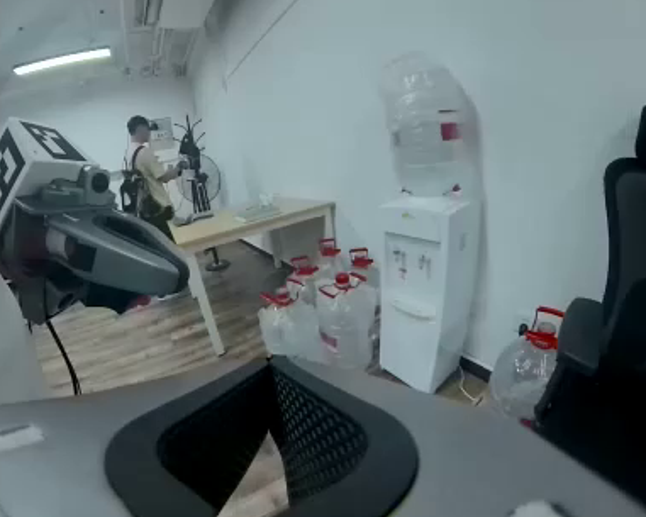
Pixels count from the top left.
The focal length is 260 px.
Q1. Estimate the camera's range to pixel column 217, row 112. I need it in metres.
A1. 2.91m or so.

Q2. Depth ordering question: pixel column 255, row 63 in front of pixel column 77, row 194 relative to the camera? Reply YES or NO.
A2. NO

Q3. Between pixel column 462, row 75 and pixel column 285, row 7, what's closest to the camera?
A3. Pixel column 462, row 75 is closer.

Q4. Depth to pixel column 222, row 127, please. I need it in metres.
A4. It's roughly 2.91m from the lens.

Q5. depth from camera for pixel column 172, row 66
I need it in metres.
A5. Roughly 3.25m from the viewpoint.

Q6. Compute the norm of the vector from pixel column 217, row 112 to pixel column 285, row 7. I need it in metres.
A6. It comes to 1.98m.

